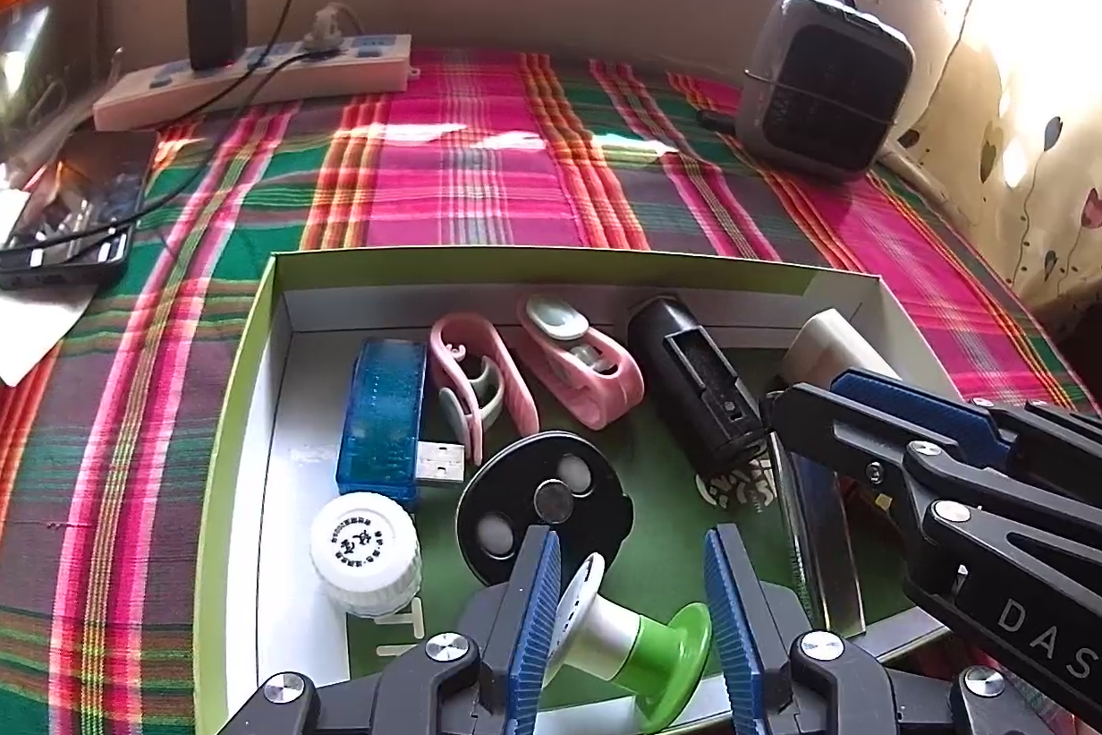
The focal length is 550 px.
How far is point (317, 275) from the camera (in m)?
0.155
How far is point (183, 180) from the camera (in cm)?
21.0
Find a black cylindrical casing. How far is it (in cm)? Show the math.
Position in the image: (700, 398)
Endpoints: (642, 307), (743, 463)
Span in pixels = sqrt((743 - 642)^2 + (463 - 307)^2) = 186 px
Physical span ≈ 6.3 cm
Distance from the camera = focal length * physical span / span in pixels = 550 * 6.3 / 186 = 18.6 cm
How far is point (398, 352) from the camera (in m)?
0.157
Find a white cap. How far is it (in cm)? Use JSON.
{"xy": [362, 535], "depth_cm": 11.6}
